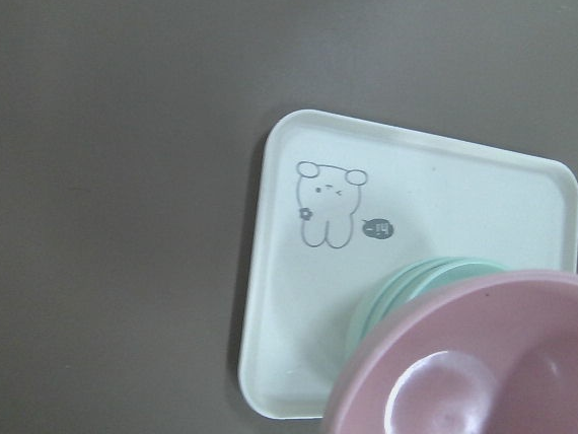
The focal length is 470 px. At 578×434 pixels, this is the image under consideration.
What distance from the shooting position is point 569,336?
21.0 centimetres

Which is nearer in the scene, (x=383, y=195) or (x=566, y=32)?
(x=383, y=195)

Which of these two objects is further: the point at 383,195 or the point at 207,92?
the point at 383,195

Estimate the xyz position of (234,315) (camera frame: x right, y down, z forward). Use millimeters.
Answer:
(-38, 70, 330)

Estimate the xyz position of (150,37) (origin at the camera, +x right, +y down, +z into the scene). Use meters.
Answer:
(-0.093, -0.122, 0.320)

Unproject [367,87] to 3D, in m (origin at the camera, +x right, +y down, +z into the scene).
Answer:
(0.062, -0.102, 0.376)

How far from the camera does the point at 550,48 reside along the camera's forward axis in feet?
1.467

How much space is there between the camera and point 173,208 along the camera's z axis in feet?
1.049

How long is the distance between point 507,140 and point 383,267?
0.556 feet

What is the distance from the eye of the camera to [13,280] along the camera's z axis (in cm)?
28.4

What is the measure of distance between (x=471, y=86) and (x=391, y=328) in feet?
0.964

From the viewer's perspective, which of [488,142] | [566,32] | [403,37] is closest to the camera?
[403,37]

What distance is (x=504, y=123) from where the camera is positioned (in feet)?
1.391

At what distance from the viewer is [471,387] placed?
0.225 m

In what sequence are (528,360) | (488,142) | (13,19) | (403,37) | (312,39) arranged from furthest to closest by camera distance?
1. (488,142)
2. (403,37)
3. (312,39)
4. (13,19)
5. (528,360)

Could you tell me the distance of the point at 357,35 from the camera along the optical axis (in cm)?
37.5

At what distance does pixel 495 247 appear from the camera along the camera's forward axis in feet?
1.357

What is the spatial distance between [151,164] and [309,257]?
130 mm

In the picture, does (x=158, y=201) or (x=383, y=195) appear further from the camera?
(x=383, y=195)

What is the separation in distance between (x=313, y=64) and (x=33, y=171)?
21.0cm

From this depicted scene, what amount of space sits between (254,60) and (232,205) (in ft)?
0.352

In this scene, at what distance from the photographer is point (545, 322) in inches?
8.23

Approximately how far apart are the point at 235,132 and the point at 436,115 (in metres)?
0.175
